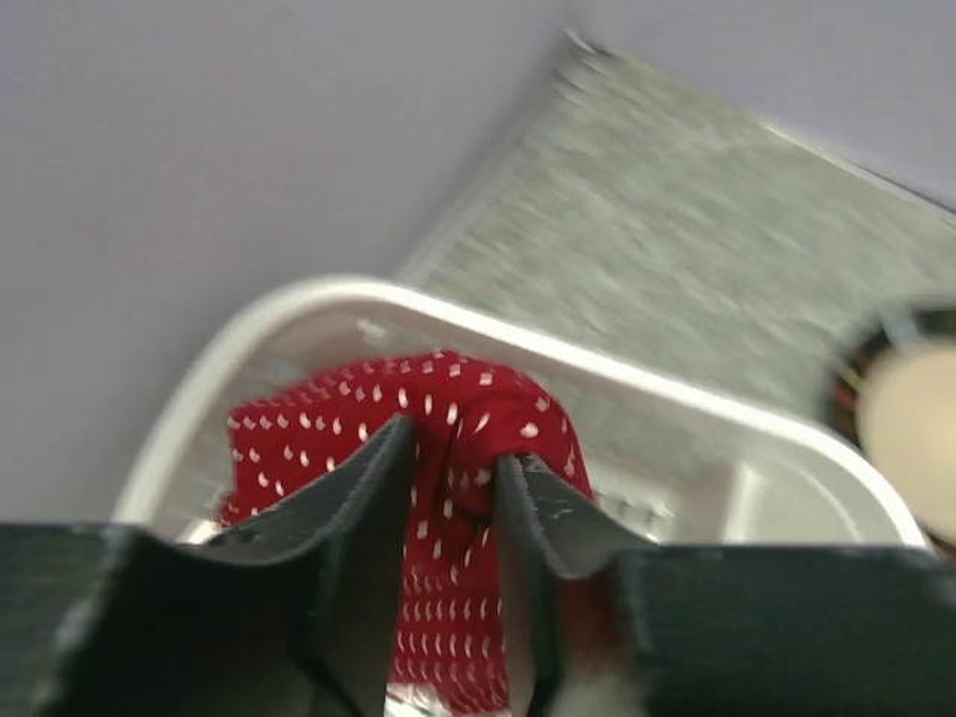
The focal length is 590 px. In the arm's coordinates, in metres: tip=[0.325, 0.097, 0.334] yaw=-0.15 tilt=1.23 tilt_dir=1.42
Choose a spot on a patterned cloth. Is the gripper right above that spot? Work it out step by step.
Patterned cloth: at (475, 411)
Going straight down, the gripper lands at: (452, 431)
Gap right in the picture ≈ 0.006 m
Gap up in the picture ≈ 0.001 m
Picture right, in the arm's axes = (cos(yaw), sin(yaw)) = (cos(-0.15), sin(-0.15)) = (0.989, -0.149)
Picture up, in the arm's axes = (-sin(yaw), cos(yaw)) = (0.149, 0.989)
Move = gap right × picture right + gap up × picture up = 0.006 × (0.989, -0.149) + 0.001 × (0.149, 0.989) = (0.006, 0.000) m
New position = tip + move = (0.325, 0.097) + (0.006, 0.000) = (0.331, 0.097) m
Length of the move = √(0.006² + 0.000²) = 0.006 m
Lined up (within 0.02 m)? 0.006 < 0.02, so yes
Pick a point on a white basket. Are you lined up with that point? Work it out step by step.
White basket: at (689, 463)
Going straight down, the gripper lands at: (452, 431)
Gap right in the picture ≈ 0.148 m
Gap up in the picture ≈ 0.038 m (as if seen from straight overhead; perspective puts the point's pixel below the landing spot)
Picture right, in the arm's axes = (cos(yaw), sin(yaw)) = (cos(-0.15), sin(-0.15)) = (0.989, -0.149)
Picture up, in the arm's axes = (-sin(yaw), cos(yaw)) = (0.149, 0.989)
Move = gap right × picture right + gap up × picture up = 0.148 × (0.989, -0.149) + 0.038 × (0.149, 0.989) = (0.152, 0.016) m
New position = tip + move = (0.325, 0.097) + (0.152, 0.016) = (0.477, 0.113) m
Length of the move = √(0.152² + 0.016²) = 0.153 m
Lined up (within 0.02 m)? 0.153 ≥ 0.02, so no
